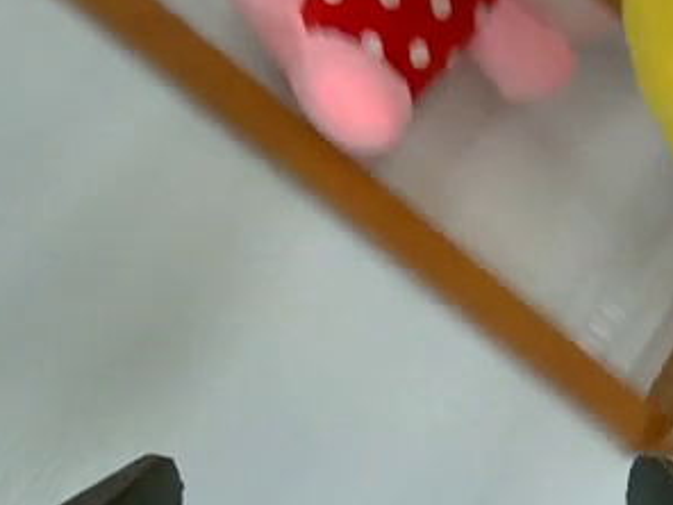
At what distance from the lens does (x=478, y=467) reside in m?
0.355

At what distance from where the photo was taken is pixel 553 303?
381 mm

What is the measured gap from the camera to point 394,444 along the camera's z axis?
350 mm

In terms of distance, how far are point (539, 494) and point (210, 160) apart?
191 mm

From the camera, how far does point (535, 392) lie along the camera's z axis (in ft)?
1.211

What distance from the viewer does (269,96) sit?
1.172ft

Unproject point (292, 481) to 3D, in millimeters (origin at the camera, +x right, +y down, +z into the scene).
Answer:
(-17, 88, 337)

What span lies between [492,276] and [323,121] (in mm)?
94

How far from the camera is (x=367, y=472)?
345 mm

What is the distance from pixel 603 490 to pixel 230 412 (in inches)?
6.31

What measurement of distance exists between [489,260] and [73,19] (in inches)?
7.59

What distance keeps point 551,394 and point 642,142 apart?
13.2 centimetres

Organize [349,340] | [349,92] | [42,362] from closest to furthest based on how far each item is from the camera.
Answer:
[349,92] → [42,362] → [349,340]

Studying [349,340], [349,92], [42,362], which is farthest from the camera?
[349,340]

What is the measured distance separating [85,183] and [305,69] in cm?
10.3

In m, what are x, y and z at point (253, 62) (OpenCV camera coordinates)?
(-0.033, -0.077, 0.380)

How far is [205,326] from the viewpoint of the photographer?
34.8cm

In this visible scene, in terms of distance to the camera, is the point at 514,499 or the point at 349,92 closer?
the point at 349,92

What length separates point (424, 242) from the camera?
0.354m

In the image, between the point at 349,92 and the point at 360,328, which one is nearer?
the point at 349,92

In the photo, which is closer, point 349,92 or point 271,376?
point 349,92

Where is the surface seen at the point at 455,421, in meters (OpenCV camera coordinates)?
(0.049, 0.069, 0.358)

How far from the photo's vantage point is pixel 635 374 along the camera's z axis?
1.250 feet
